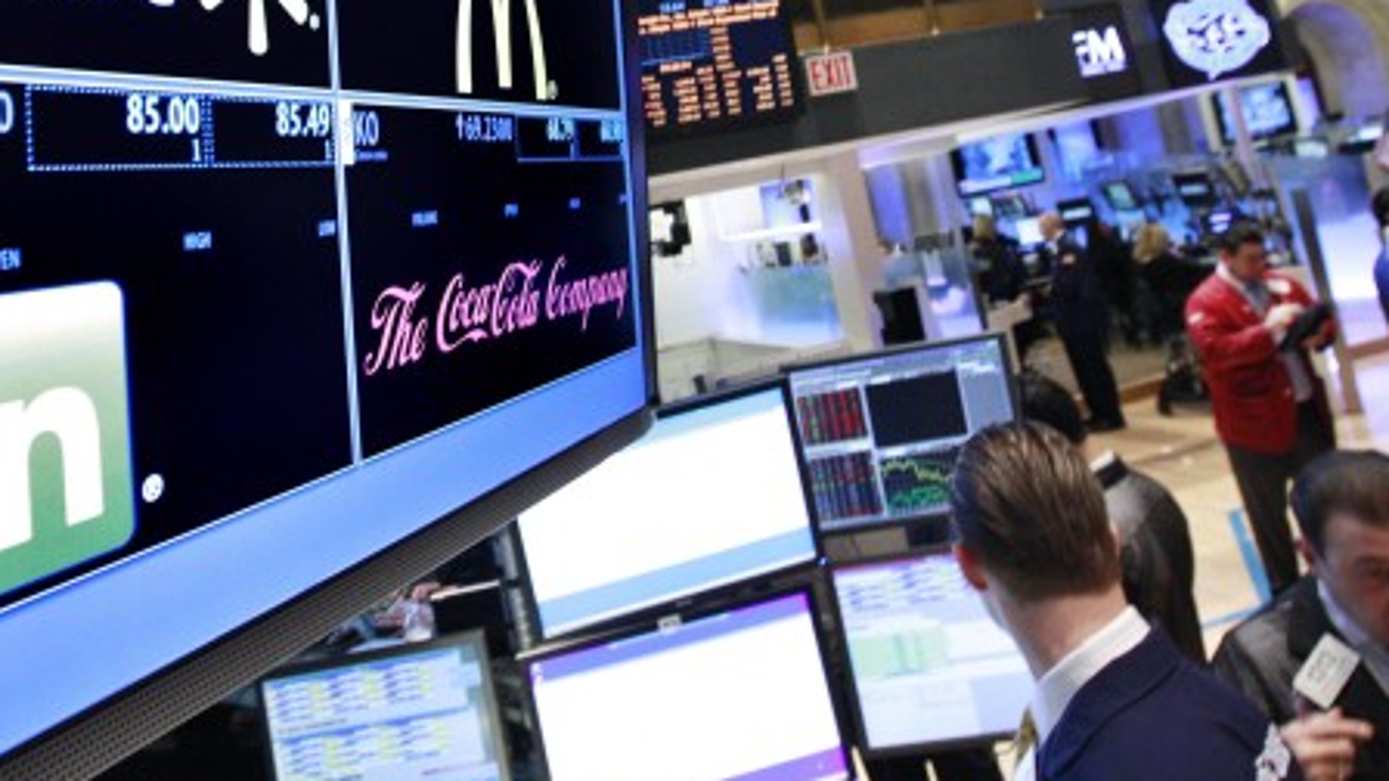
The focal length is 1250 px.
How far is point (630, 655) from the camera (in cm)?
192.1
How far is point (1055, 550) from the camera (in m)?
1.528
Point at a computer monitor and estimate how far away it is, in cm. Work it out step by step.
Position in the image: (686, 729)
Edges: (550, 776), (829, 680)
Span in the image = √((829 - 550)² + (776 - 680)²) = 295 px
Real span ≈ 45.0 cm
Depth = focal length × real span / span in the image = 1250 × 45.0 / 295 = 190.7 cm
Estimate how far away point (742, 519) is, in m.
2.053
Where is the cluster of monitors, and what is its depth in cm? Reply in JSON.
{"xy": [683, 633], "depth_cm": 193.5}
